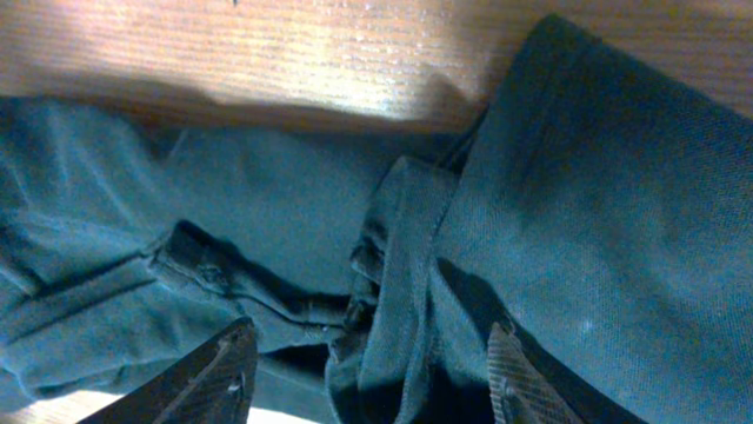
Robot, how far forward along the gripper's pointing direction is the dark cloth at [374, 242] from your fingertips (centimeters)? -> 4.8 centimeters
